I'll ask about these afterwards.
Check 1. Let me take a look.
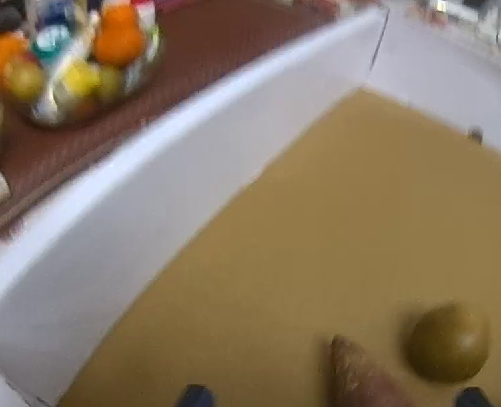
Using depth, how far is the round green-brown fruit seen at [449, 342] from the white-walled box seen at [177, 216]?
~17.3 cm
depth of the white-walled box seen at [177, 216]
~25.0 cm
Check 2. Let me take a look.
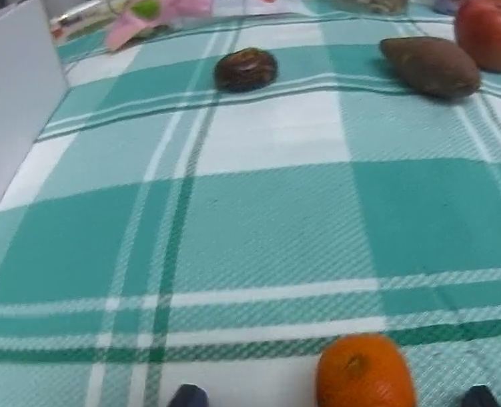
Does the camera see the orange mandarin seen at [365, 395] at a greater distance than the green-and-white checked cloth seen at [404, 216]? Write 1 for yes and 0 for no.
0
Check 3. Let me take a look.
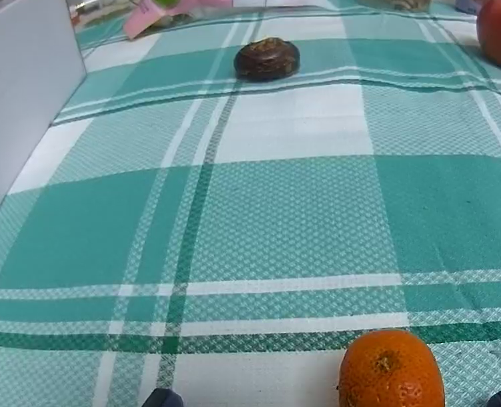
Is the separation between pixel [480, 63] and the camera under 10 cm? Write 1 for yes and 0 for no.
0
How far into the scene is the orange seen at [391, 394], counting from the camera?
~7.8 cm
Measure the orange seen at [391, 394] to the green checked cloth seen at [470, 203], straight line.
~11.0 cm
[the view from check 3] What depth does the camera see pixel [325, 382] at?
~11.1 cm
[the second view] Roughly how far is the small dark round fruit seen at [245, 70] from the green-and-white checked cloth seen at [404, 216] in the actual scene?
~15.7 cm
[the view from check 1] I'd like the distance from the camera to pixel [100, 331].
~21.8 cm
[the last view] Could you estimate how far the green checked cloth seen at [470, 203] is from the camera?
~15.7 cm
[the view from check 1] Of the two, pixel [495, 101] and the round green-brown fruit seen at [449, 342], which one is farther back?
pixel [495, 101]
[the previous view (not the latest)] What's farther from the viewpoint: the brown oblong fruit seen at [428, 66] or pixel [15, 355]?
the brown oblong fruit seen at [428, 66]
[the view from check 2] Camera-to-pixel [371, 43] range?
~32.3 cm
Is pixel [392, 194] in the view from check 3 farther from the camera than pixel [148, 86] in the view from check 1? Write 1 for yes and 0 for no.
0
